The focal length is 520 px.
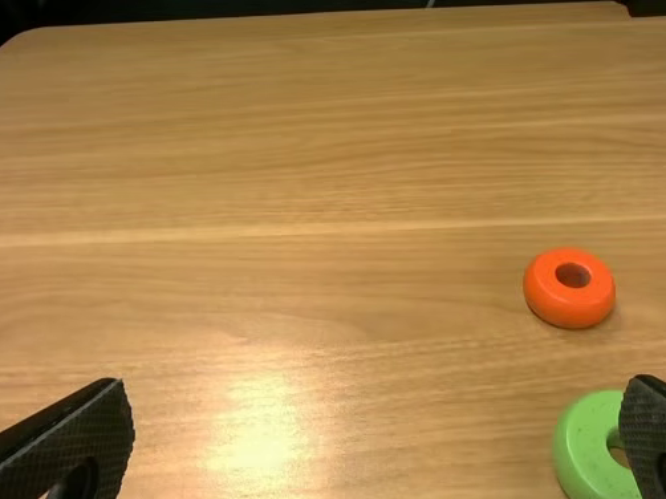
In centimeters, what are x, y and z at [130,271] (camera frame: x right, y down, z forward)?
(-11.5, 1.2, 30.4)

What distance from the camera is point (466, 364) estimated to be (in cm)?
23.9

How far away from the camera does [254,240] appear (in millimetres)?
313

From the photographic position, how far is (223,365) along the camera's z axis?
0.25 m

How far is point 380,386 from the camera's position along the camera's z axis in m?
0.24

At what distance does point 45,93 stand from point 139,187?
0.20 meters

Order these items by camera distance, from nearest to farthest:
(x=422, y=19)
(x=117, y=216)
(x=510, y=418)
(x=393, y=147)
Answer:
(x=510, y=418), (x=117, y=216), (x=393, y=147), (x=422, y=19)

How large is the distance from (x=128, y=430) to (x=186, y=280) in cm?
21.6

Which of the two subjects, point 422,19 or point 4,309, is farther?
point 422,19

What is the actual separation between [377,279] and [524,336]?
81 millimetres

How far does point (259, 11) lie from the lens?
2.085ft

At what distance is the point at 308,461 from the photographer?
0.21 m

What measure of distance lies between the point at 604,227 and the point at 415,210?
0.365 ft

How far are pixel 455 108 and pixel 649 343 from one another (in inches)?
9.20

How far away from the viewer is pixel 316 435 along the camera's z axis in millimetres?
223

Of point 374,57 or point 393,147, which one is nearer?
point 393,147

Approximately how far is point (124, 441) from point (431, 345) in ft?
0.60

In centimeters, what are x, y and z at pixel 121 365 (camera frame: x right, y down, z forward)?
(-10.1, 5.6, 25.9)

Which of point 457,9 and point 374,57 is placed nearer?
point 374,57

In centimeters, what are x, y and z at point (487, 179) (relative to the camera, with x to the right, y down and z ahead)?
(10.2, -4.6, 33.4)

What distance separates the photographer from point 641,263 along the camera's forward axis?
10.66 inches

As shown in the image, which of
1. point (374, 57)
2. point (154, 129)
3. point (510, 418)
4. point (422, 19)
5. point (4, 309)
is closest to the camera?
point (510, 418)

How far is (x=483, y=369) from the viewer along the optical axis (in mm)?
236
